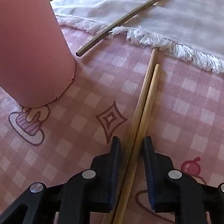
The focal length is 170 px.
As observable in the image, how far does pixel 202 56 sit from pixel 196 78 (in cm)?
2.7

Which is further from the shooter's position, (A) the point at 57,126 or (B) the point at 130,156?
(A) the point at 57,126

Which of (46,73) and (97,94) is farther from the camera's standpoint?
(97,94)

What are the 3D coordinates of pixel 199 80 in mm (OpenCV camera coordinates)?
(80, -28, 141)

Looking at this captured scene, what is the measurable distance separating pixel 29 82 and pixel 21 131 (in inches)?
2.00

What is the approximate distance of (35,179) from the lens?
0.128 metres

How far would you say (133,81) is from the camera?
0.498ft

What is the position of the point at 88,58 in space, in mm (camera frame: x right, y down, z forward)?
(-25, -55, 174)

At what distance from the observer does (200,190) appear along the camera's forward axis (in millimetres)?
63

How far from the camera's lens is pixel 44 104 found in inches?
6.17

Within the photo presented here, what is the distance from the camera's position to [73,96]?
157mm

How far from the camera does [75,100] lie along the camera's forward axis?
15.5 cm

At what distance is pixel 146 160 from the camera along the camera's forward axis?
0.098 metres

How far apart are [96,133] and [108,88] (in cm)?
4.3

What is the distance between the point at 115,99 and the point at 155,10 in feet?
0.466

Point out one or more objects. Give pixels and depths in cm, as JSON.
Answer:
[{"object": "pink checked tablecloth", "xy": [214, 122], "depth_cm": 12.3}, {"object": "pink cup", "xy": [19, 44], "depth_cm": 9.9}]

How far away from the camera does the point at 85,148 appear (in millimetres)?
134

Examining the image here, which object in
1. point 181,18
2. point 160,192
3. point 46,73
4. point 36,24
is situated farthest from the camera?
point 181,18
